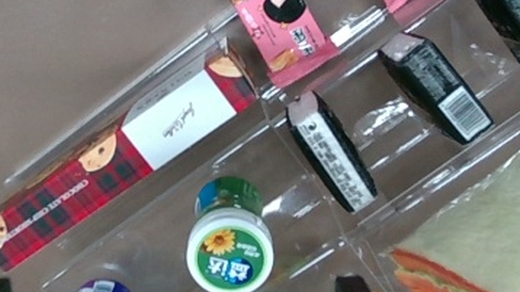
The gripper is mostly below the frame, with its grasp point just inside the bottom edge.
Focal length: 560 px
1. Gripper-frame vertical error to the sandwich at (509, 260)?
down 50 mm
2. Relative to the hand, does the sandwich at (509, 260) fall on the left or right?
right
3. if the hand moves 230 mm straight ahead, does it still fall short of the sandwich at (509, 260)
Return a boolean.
false
